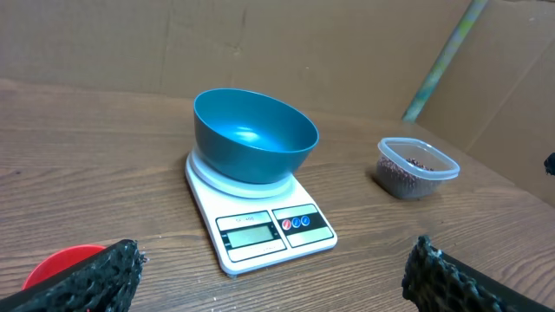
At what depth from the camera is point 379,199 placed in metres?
0.492

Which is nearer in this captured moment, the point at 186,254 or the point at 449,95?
the point at 186,254

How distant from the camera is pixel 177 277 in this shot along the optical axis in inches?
10.22

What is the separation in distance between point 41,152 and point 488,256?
656 mm

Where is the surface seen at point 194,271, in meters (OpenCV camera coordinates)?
(-0.081, 0.111, 0.271)

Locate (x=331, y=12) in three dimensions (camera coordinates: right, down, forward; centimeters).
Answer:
(12.4, -33.7, 65.5)

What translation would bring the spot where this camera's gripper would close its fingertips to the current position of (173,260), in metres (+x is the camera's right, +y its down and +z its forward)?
(-0.101, 0.067, 0.179)

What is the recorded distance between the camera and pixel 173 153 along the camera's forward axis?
418 millimetres

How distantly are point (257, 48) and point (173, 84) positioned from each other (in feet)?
0.650

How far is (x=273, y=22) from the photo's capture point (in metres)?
0.606

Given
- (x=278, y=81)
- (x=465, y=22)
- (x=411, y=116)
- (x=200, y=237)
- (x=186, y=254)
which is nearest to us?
(x=186, y=254)

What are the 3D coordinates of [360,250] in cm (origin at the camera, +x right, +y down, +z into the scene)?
(10.7, 12.3, 36.7)

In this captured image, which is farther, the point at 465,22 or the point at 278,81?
the point at 465,22

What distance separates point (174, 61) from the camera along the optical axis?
0.561 m

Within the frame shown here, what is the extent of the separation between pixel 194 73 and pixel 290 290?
47.6 centimetres

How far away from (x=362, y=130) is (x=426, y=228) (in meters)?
0.375

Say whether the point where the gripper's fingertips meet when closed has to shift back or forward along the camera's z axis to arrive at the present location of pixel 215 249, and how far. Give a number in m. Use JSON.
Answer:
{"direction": "forward", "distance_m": 0.189}

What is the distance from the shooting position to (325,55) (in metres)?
0.717

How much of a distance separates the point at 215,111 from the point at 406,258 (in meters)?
0.335

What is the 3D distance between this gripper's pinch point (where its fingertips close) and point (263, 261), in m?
0.206

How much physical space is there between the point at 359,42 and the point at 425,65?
12.55 inches

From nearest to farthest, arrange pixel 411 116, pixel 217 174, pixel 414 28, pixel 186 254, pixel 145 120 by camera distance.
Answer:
pixel 186 254 → pixel 217 174 → pixel 145 120 → pixel 414 28 → pixel 411 116

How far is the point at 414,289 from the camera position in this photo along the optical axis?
9.6 centimetres

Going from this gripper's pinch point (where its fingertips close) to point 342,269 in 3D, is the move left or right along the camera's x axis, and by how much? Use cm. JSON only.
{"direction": "right", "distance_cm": 7.5}

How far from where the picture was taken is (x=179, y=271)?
0.266 meters

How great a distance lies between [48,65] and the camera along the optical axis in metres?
0.472

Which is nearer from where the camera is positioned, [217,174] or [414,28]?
[217,174]
